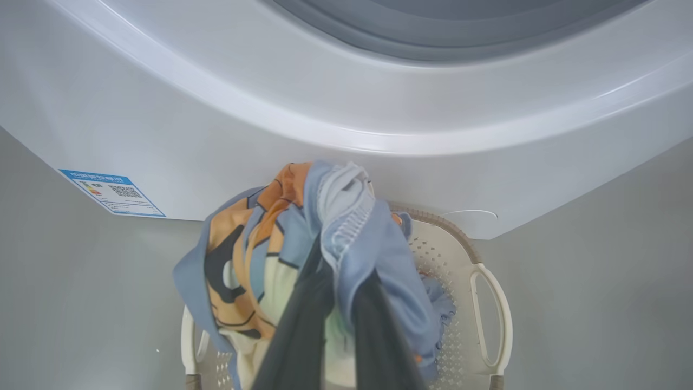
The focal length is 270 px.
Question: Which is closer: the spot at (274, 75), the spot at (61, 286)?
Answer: the spot at (274, 75)

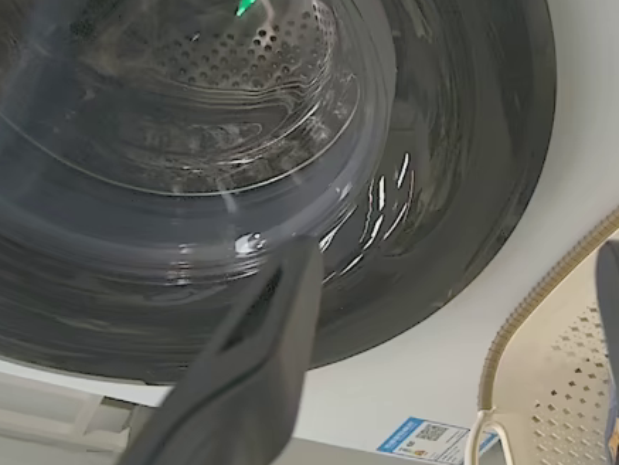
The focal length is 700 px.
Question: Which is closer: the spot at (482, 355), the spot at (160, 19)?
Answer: the spot at (160, 19)

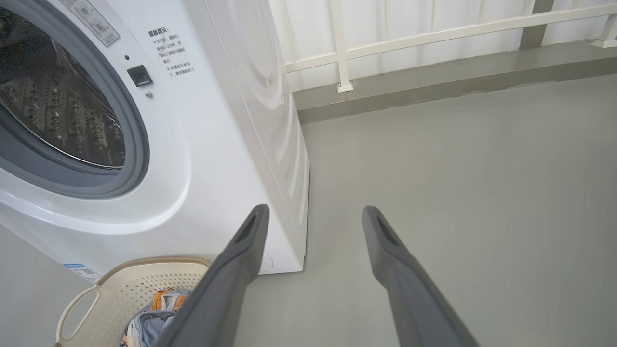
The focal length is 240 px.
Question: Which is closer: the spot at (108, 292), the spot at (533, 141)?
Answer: the spot at (108, 292)

